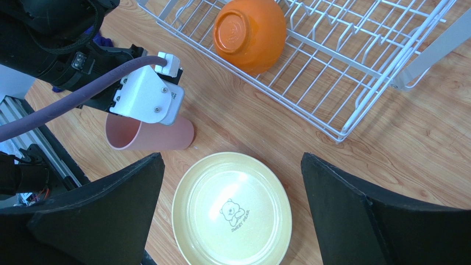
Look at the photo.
between the rack @ (332,71) and the cream-yellow plate @ (232,209), the one farther from the fingertips is the rack.
To place the rack @ (332,71) at the orange bowl @ (251,33), the robot would have to move it horizontally to the left in the image.
Sliding the cream-yellow plate @ (232,209) over to the orange bowl @ (251,33) would move it in the image in this vertical direction: up.
